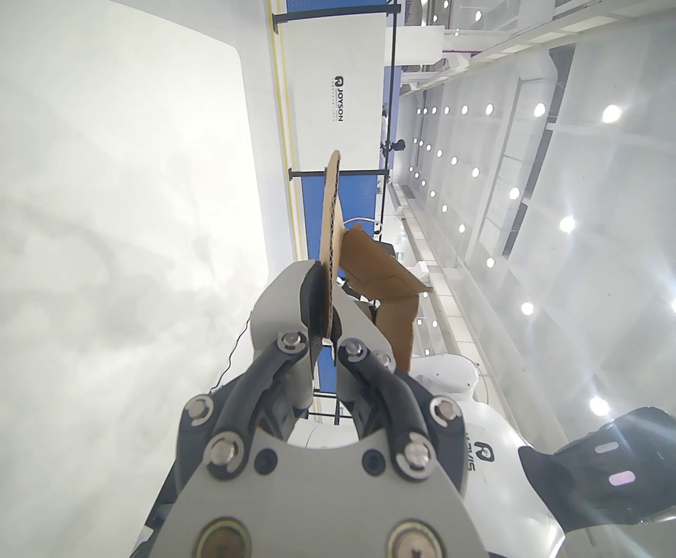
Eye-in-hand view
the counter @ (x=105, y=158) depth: 10.3 inches
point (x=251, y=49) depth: 73.2 inches
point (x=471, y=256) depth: 229.7 inches
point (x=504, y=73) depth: 185.0 inches
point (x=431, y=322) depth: 248.7 inches
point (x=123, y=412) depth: 12.0 inches
